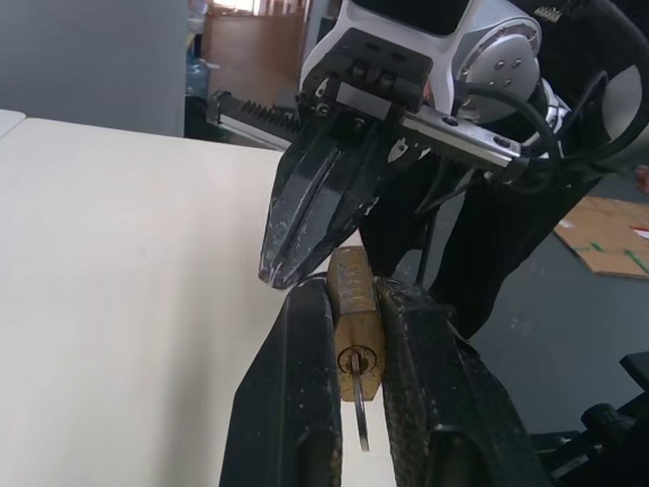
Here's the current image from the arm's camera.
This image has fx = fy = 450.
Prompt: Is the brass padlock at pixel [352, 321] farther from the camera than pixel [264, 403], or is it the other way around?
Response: the brass padlock at pixel [352, 321]

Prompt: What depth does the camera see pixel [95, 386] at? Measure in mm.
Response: 249 mm

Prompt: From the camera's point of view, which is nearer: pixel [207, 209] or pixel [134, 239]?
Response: pixel [134, 239]

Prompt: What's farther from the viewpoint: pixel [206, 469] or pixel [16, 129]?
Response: pixel [16, 129]

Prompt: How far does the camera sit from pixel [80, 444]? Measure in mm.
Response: 221 mm

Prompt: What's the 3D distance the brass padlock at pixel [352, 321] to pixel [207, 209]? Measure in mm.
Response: 370 mm

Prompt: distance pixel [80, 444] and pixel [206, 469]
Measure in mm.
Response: 66 mm

